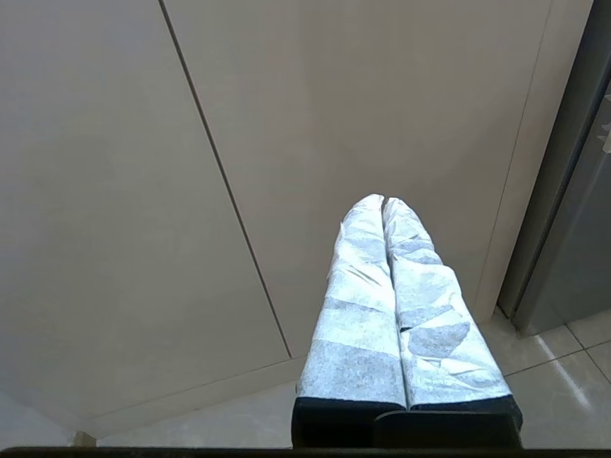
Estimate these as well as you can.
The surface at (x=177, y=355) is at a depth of 36.1 in.
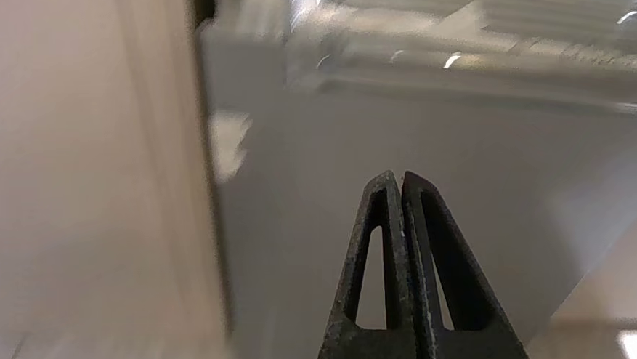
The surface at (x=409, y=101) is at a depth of 20.7 in.
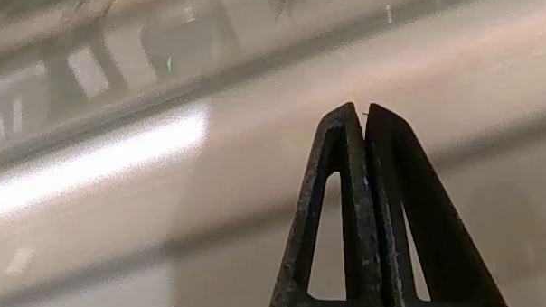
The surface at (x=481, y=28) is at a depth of 7.3 in.
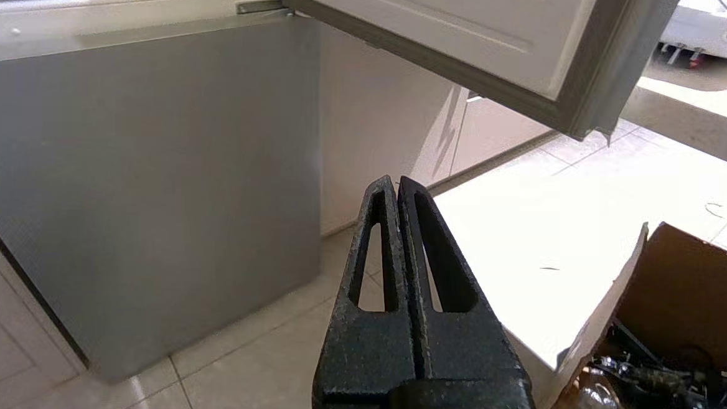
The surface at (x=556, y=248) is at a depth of 60.0 in.
